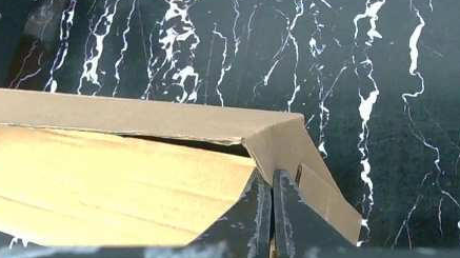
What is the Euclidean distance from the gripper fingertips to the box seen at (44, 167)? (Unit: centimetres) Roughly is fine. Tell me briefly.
Close to 17 cm.
